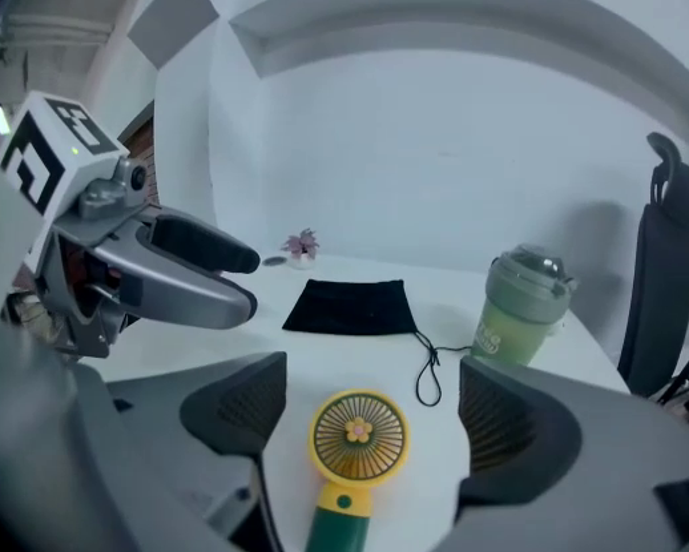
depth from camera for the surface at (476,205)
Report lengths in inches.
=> 16.8 inches
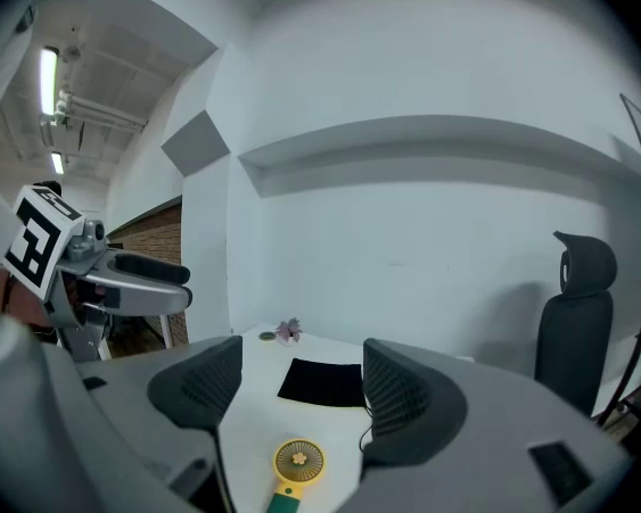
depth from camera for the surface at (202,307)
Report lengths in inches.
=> 26.9 inches
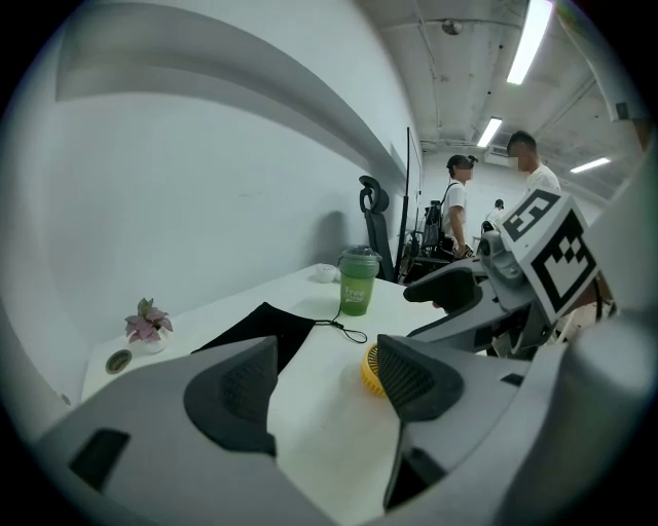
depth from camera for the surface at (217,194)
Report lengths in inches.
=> 14.4 inches
